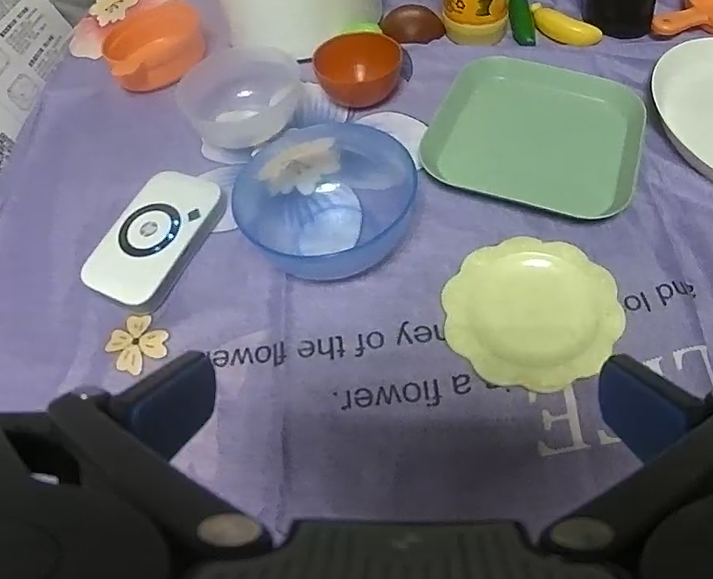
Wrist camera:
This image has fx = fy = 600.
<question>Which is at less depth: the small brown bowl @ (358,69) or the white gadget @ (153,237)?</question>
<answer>the white gadget</answer>
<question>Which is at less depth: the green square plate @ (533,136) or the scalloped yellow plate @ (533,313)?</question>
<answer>the scalloped yellow plate</answer>
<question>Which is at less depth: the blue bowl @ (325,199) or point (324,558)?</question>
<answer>point (324,558)</answer>
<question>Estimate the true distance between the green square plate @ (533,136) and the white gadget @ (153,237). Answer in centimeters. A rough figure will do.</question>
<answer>26 cm</answer>
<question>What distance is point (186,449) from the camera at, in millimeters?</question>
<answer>296 mm</answer>
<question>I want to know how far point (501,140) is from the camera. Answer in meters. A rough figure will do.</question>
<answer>0.39 m</answer>
